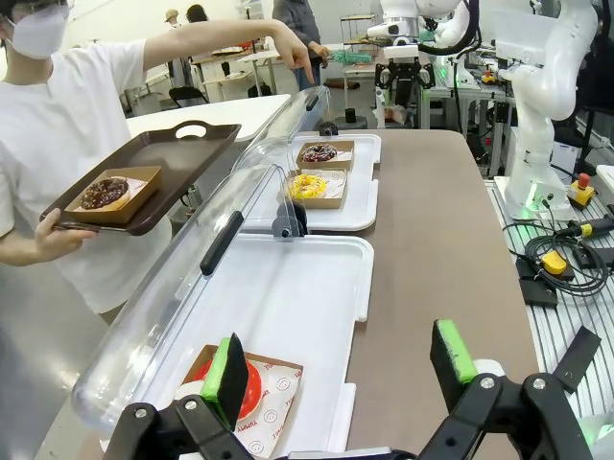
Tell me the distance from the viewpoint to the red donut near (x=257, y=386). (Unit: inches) Roughly 15.4 in.
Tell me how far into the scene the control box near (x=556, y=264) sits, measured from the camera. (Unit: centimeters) Roughly 64.3 cm.
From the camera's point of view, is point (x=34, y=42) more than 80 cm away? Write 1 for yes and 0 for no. 0
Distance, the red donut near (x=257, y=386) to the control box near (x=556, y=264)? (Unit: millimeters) Roughly 688 mm.
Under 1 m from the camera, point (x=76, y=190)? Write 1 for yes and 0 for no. 1
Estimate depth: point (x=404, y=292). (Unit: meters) Roughly 0.522 m.
